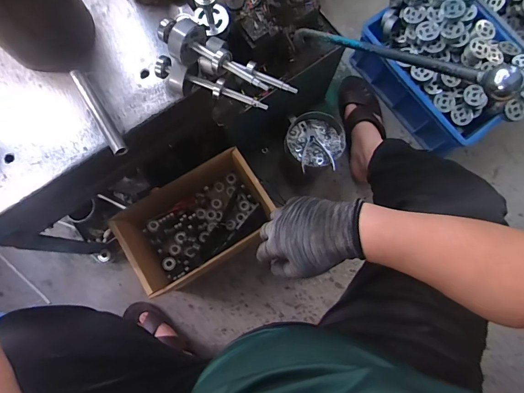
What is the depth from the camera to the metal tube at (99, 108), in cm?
50.0
